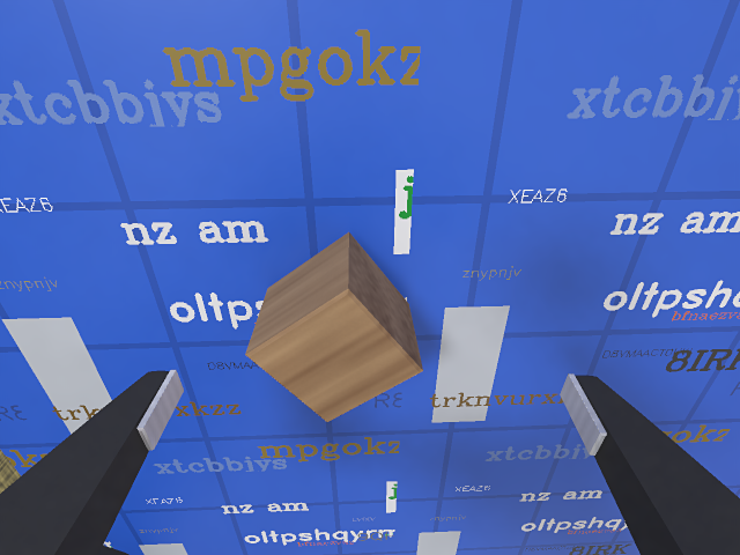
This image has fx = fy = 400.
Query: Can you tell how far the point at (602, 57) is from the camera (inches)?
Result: 4.1 in
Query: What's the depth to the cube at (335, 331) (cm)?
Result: 10.2 cm
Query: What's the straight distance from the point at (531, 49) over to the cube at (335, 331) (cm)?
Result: 8.8 cm
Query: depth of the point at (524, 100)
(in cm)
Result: 10.8 cm
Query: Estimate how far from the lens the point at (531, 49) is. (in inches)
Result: 4.0 in
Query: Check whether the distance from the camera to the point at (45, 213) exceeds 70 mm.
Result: Yes
